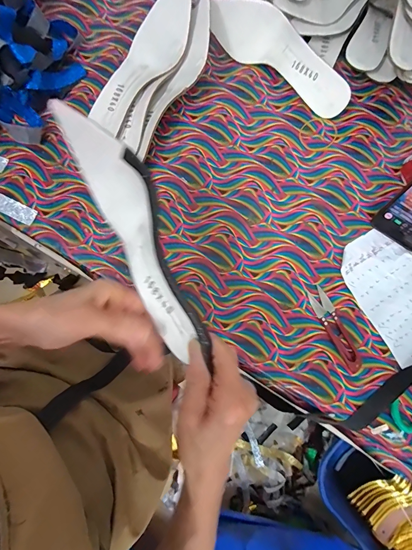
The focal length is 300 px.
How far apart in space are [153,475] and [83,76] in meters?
0.63

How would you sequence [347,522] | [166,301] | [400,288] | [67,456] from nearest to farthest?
[166,301]
[67,456]
[400,288]
[347,522]

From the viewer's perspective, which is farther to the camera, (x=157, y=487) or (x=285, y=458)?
(x=285, y=458)

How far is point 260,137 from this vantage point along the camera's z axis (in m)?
0.46

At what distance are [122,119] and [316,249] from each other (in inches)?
13.09

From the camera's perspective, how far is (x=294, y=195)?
1.457 feet

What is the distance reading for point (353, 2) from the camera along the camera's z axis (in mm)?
467

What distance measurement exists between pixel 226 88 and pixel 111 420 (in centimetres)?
55.0

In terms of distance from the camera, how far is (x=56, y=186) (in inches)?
17.56

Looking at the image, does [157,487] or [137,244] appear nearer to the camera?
[137,244]

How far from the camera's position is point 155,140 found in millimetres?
456

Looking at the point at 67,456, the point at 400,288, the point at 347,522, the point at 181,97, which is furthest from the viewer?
the point at 347,522

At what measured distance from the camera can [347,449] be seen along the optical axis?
1.00 m

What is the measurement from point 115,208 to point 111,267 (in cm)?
13.2

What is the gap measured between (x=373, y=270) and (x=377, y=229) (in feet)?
0.20

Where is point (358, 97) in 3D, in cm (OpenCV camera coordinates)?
(23.8, -27.6, 47.2)

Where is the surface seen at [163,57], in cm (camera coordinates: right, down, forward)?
(-6.2, -31.3, 43.7)

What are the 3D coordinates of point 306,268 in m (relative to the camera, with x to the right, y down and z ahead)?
(0.142, -0.010, 0.426)

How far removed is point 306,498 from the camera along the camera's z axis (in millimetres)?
977

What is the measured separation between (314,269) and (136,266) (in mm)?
255

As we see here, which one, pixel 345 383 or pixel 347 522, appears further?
pixel 347 522

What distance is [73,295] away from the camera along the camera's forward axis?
0.933ft

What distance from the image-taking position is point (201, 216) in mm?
439
